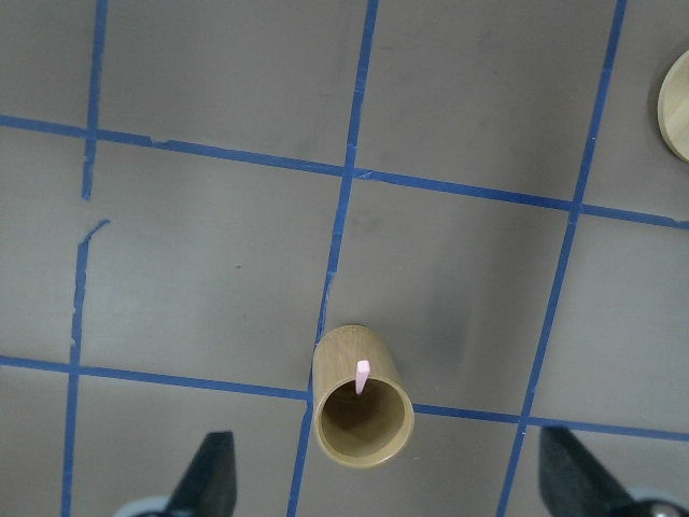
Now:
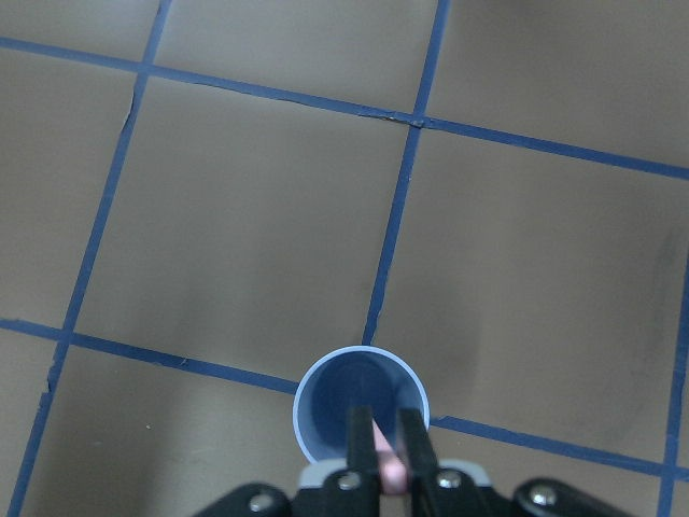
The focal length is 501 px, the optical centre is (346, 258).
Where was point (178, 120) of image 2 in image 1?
out of view
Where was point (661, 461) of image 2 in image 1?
[343, 164]
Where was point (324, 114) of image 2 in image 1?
out of view
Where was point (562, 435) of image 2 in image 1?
[264, 149]
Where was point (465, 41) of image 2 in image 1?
out of view
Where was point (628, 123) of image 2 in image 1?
out of view
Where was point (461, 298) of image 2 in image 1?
[173, 36]
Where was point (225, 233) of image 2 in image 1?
out of view
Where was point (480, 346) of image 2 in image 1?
[193, 78]
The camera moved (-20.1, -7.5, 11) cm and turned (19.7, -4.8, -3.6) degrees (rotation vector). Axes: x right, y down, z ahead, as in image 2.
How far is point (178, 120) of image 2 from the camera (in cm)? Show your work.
In image 1: out of view, so can't triangulate
Depth ≈ 42.9 cm
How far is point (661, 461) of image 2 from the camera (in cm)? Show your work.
In image 1: (343, 164)
Lens distortion: small
With the camera's turn undone = (343, 164) rotated by (-19.7, 4.8, 3.6) degrees = (386, 339)
Disparity in x = 386 − 661 = -275 px
Pixels from centre = 386 − 346 = 40 px
Depth = (focal length × move right − pixels from centre × move ahead) / disparity = (501 × (-20.1) − 40 × 11) / (-275) = (-10070.1 − 440) / (-275) = -10510.1 / (-275) = 38.2 cm
